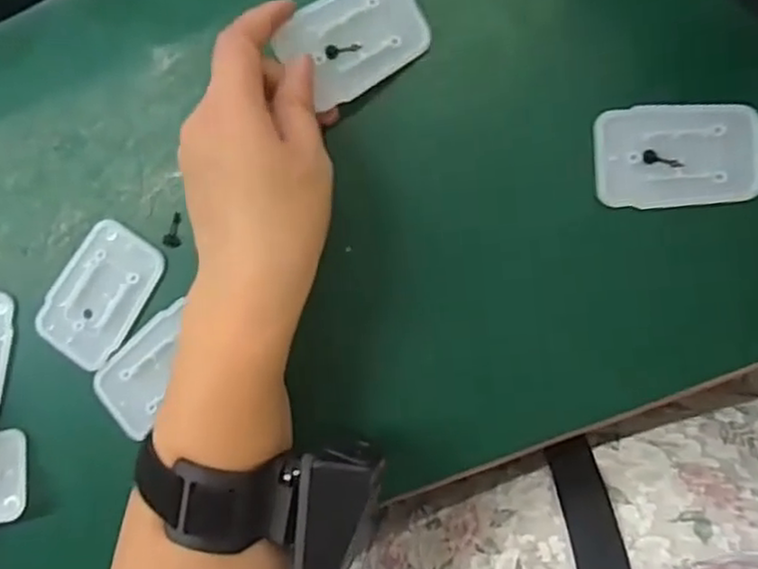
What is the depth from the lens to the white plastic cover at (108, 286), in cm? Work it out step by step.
Edges: (140, 236), (60, 353)
Actual size parallel to the image plane ≈ 7.1 cm
Size in the image = sqrt((140 - 60)^2 + (353 - 236)^2) = 142 px
Focal length ≈ 700 px
Distance from the camera = focal length * actual size / size in the image = 700 * 7.1 / 142 = 35.0 cm
